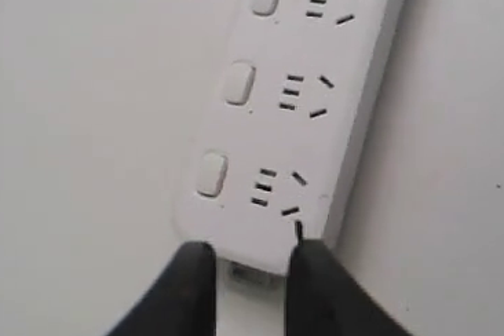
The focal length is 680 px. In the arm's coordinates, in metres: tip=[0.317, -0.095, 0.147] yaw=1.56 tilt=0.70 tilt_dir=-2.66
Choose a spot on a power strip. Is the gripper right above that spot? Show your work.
Power strip: pixel (276, 160)
Going straight down, the gripper lands at: (404, 312)
Gap right in the picture ≈ -0.043 m
Gap up in the picture ≈ 0.060 m
Picture right, in the arm's axes = (cos(yaw), sin(yaw)) = (cos(1.56), sin(1.56)) = (0.011, 1.000)
Picture up, in the arm's axes = (-sin(yaw), cos(yaw)) = (-1.000, 0.011)
Move = gap right × picture right + gap up × picture up = -0.043 × (0.011, 1.000) + 0.060 × (-1.000, 0.011) = (-0.060, -0.042) m
New position = tip + move = (0.317, -0.095) + (-0.060, -0.042) = (0.257, -0.137) m
Length of the move = √((-0.060)² + (-0.042)²) = 0.073 m
Lined up (within 0.02 m)? 0.073 ≥ 0.02, so no
